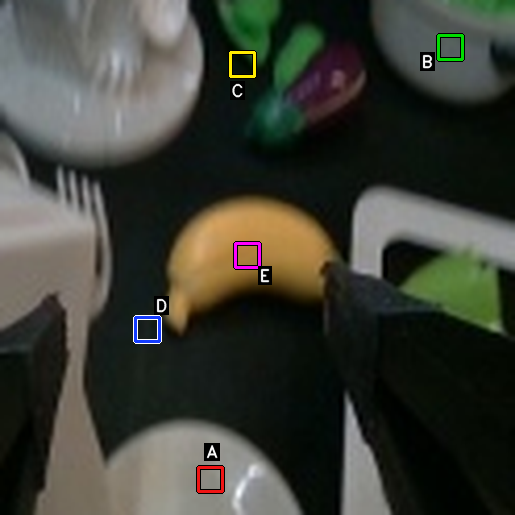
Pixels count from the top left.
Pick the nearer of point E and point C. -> Point E, by the look of it.
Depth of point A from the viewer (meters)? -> It's about 0.268 metres away.
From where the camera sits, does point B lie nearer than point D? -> No.
